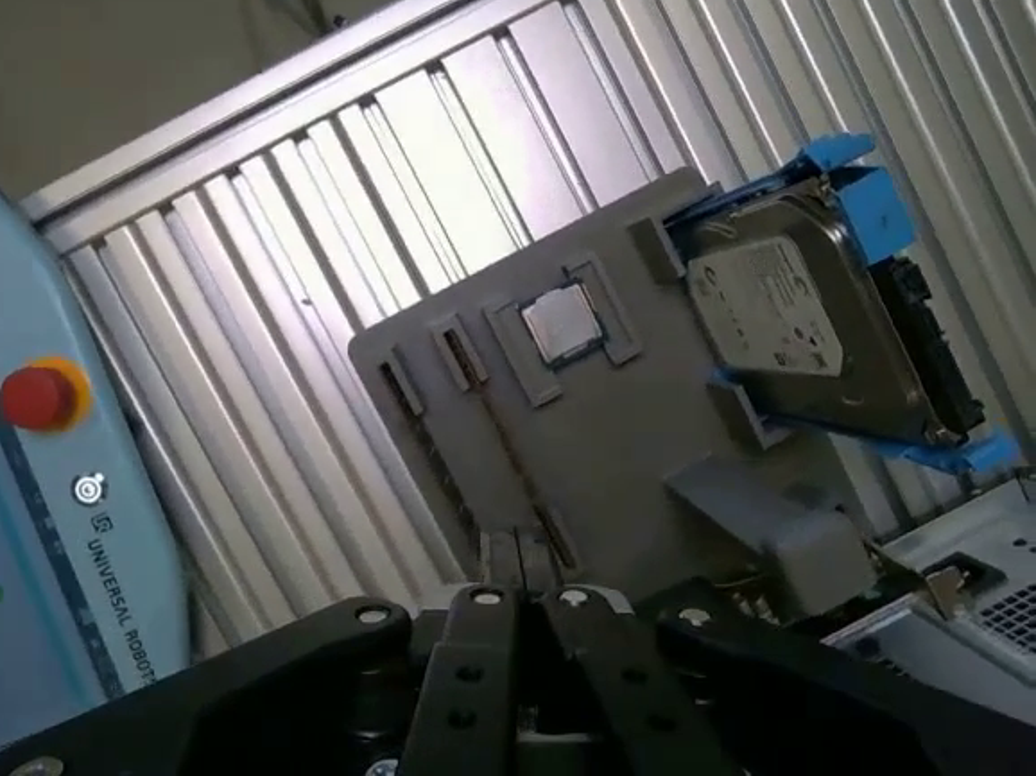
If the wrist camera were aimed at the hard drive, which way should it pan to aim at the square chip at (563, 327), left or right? Left
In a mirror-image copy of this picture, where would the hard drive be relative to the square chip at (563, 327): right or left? Left
